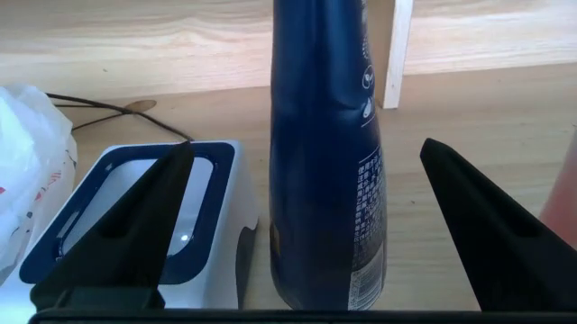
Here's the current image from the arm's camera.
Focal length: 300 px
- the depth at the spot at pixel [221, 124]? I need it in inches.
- 14.3 in.
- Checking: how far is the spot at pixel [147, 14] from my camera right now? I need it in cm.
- 39.0 cm.
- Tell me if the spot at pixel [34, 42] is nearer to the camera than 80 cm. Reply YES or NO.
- YES.
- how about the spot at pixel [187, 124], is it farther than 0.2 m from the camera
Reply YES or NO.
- YES.
